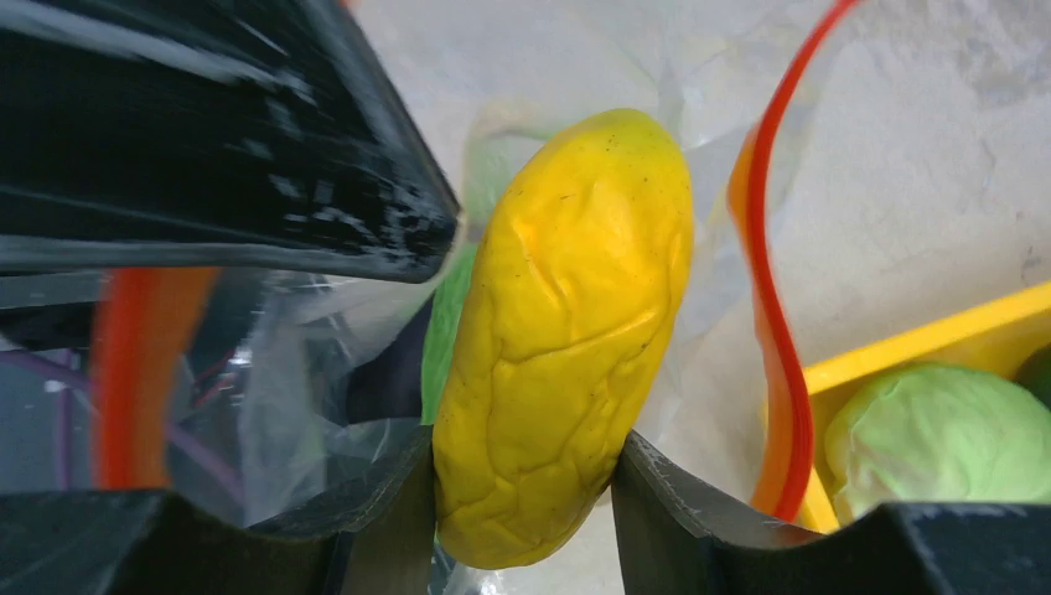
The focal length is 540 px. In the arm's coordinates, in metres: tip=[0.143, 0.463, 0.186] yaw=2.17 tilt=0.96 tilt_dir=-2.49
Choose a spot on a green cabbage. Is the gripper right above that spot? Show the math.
Green cabbage: pixel (940, 434)
Where the gripper would land: (526, 436)
Gap right in the image ≈ 0.167 m
Gap up in the image ≈ -0.002 m
Image right, in the arm's axes = (cos(yaw), sin(yaw)) = (cos(2.17), sin(2.17)) = (-0.564, 0.826)
Image up, in the arm's axes = (-sin(yaw), cos(yaw)) = (-0.826, -0.564)
Move = gap right × image right + gap up × image up = 0.167 × (-0.564, 0.826) + (-0.002) × (-0.826, -0.564) = (-0.093, 0.139) m
Target = tip + move = (0.143, 0.463) + (-0.093, 0.139) = (0.050, 0.602) m
Length of the move = √((-0.093)² + 0.139²) = 0.167 m
Lined up (within 0.02 m)? 0.167 ≥ 0.02, so no
